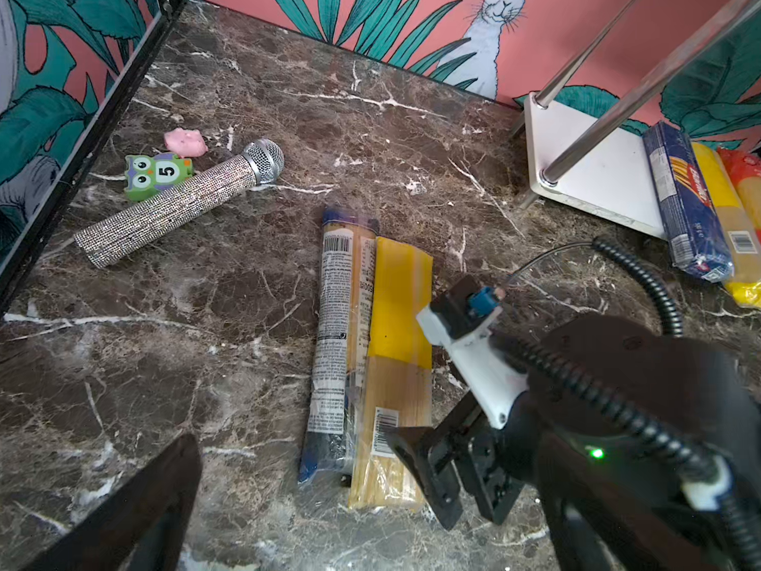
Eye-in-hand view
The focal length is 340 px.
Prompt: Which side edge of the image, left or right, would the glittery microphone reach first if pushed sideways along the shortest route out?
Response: left

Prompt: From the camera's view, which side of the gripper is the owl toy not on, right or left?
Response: right

